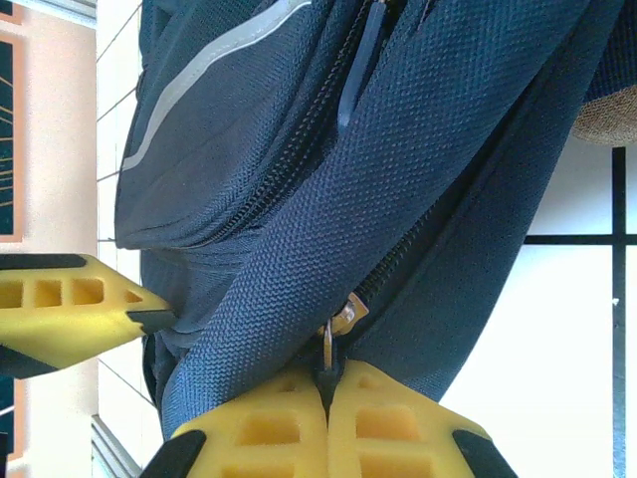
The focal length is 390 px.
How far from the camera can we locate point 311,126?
0.290 ft

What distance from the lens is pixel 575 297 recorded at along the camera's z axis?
148 millimetres

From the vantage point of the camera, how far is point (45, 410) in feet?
2.135

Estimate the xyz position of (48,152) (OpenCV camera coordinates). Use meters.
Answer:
(-0.454, -0.152, 0.654)

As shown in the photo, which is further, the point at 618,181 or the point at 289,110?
the point at 618,181

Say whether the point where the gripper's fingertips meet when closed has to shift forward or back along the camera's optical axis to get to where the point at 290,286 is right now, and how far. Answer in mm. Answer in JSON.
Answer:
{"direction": "back", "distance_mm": 20}

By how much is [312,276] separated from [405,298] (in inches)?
1.70

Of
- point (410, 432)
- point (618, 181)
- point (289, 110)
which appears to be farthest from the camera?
point (618, 181)

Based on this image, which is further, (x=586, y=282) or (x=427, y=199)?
(x=586, y=282)

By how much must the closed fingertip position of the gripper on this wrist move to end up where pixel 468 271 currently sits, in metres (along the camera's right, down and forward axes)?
(0.041, -0.026, 0.020)

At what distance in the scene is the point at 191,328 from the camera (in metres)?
0.141

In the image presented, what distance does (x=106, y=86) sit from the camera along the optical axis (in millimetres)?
610

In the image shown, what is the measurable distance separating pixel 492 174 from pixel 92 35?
825mm

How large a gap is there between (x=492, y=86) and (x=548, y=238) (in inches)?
4.28

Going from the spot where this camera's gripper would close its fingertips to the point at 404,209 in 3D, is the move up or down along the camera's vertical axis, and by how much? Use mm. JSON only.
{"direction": "up", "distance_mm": 41}

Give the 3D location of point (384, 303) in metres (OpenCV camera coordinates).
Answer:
(0.017, 0.016, 0.103)

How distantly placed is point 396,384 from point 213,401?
36 mm

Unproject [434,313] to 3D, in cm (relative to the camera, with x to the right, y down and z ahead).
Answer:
(3.4, 2.0, 11.4)

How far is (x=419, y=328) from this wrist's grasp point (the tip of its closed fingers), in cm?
3.5

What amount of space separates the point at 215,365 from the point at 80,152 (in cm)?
75.0

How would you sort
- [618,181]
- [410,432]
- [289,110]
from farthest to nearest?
1. [618,181]
2. [289,110]
3. [410,432]

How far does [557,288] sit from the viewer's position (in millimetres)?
153

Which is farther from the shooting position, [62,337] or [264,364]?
[62,337]

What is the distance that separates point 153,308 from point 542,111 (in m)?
0.140

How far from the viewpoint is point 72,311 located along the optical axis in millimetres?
133

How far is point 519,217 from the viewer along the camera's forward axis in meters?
0.107

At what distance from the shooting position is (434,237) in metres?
0.105
